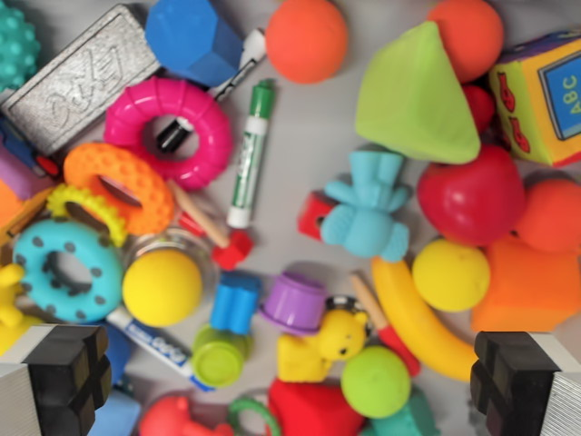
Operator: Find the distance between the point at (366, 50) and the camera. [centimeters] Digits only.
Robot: 36.8
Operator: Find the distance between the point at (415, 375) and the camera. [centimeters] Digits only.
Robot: 44.1
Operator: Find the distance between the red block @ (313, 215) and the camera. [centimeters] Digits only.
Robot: 37.9
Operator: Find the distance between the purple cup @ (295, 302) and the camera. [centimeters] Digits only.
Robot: 38.6
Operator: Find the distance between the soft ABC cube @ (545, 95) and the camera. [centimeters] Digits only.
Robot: 32.1
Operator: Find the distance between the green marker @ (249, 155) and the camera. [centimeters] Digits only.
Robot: 37.7
